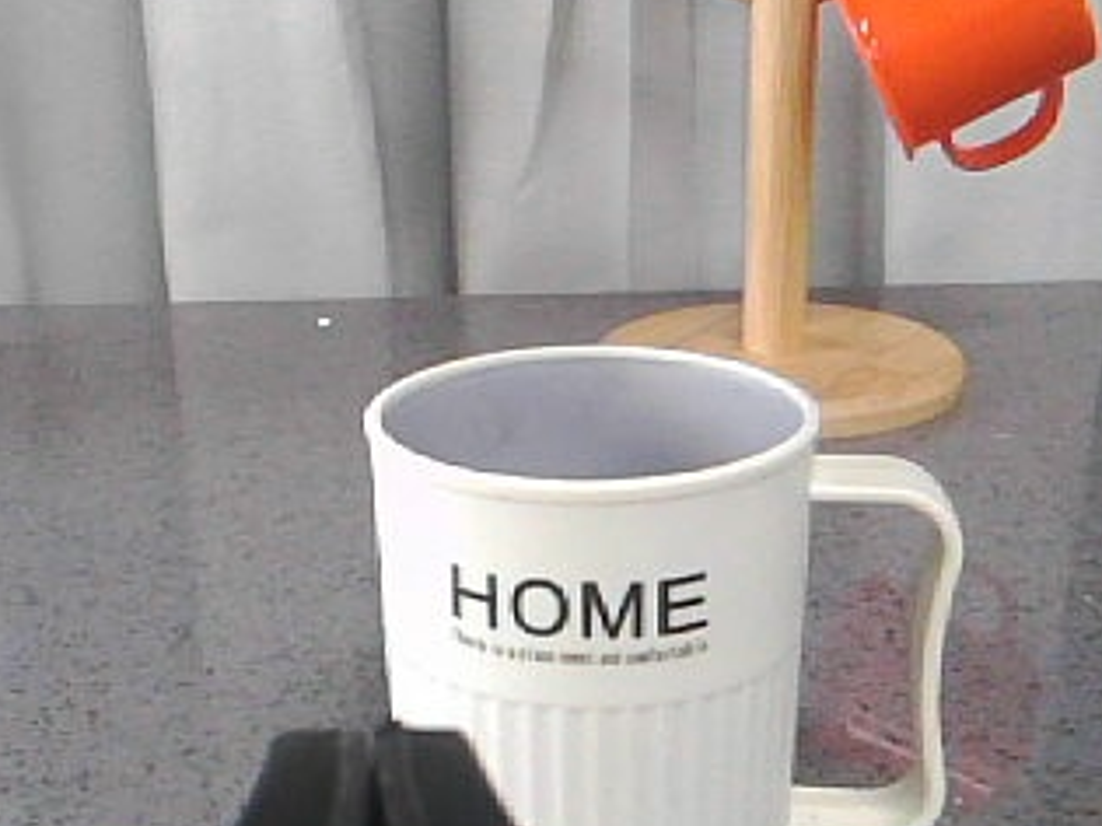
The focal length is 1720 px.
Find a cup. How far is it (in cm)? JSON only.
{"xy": [589, 505], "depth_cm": 28.2}
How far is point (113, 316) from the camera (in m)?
0.763
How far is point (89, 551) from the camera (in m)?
0.515
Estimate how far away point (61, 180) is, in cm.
79.8
